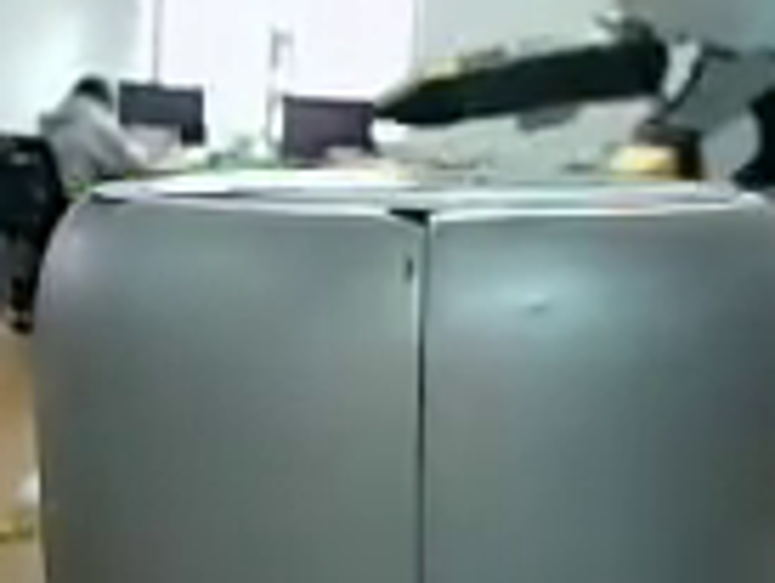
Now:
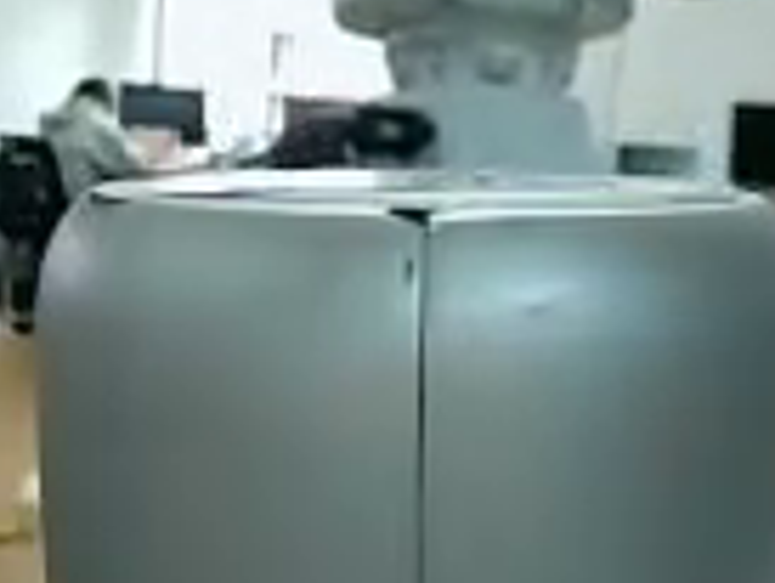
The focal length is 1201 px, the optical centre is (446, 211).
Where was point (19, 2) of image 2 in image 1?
[18, 1]
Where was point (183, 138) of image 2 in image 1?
[183, 137]
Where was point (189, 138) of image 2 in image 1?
[189, 137]
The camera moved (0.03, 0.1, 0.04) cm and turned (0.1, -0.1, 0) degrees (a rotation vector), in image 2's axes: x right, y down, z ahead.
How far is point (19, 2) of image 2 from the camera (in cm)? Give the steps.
Same point in image 1: (18, 1)
Lens distortion: too large to triangulate
Depth ≈ 547.2 cm
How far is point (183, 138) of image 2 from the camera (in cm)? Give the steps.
Same point in image 1: (183, 137)
Lens distortion: small
Without the rotation = (183, 137) rotated by (-0.1, 0.1, 0) degrees = (185, 139)
Shift in x = 185 − 183 = 2 px, too small to triangulate
Depth ≈ 552.1 cm
